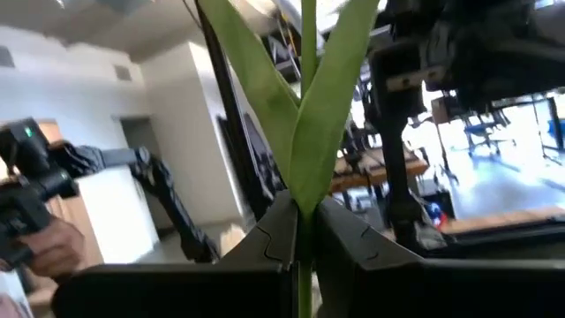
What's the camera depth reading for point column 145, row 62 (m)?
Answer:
4.65
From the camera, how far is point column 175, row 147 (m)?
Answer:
4.58
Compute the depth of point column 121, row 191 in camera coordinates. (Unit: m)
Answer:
3.89
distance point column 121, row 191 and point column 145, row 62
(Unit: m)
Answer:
2.15
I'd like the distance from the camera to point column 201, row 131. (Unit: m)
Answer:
4.50
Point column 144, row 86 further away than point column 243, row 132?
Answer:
yes
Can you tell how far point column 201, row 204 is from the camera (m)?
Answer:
4.53
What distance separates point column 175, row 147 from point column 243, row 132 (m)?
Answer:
4.12
